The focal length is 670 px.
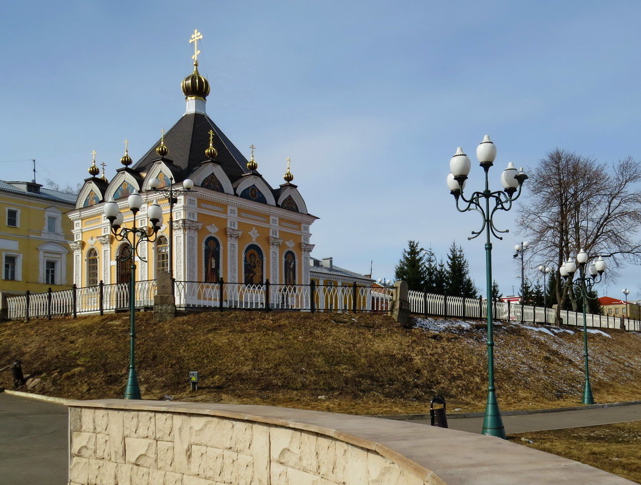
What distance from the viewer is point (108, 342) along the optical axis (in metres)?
20.3

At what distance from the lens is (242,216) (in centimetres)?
2930

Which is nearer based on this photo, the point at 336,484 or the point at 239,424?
the point at 336,484

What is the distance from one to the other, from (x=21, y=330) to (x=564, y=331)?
72.4 feet

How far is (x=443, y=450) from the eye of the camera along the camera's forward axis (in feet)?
13.4

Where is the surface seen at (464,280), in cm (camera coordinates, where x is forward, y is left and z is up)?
(4153, -897, -239)

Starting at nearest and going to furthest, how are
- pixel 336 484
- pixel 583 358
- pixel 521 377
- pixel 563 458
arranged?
1. pixel 563 458
2. pixel 336 484
3. pixel 521 377
4. pixel 583 358

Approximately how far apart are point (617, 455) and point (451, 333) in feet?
42.6

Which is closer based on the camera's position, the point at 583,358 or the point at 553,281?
the point at 583,358

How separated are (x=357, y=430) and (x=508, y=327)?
2240cm

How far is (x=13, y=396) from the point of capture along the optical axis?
17875 millimetres

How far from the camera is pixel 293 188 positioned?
32031 millimetres

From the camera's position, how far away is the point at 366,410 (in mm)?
15438

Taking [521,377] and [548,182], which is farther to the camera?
[548,182]

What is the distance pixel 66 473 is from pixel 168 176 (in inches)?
792

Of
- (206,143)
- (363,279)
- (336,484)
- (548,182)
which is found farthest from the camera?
(363,279)

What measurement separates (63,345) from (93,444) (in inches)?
581

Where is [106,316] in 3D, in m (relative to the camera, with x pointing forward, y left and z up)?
(23.00, 7.37, -2.55)

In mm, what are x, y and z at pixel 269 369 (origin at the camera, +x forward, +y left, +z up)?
(17844, 1350, -3387)

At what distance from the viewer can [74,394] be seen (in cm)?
1716

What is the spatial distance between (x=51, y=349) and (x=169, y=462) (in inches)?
627

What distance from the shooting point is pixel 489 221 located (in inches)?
432

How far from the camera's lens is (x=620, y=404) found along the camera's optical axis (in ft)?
63.5
